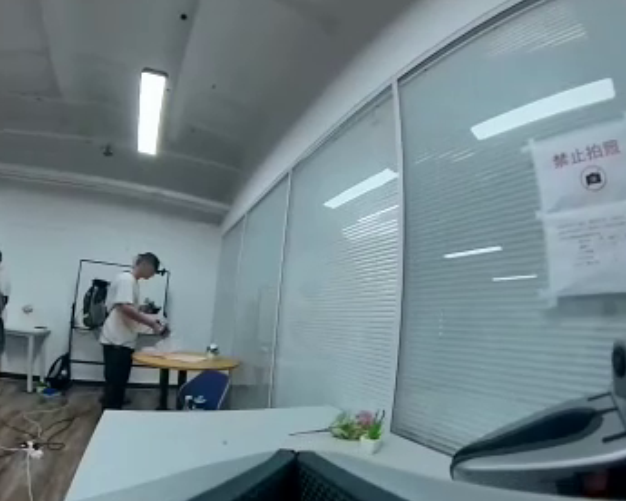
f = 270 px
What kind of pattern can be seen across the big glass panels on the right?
They show thin horizontal stripes from slatted blinds.
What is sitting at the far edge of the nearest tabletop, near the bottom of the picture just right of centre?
A small potted plant
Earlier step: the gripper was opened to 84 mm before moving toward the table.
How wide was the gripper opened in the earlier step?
The gripper was opened to 84 mm.
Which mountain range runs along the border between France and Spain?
The Pyrenees run along the border between France and Spain.
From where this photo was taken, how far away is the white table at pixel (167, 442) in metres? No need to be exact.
0.6
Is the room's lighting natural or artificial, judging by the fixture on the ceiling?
Artificial
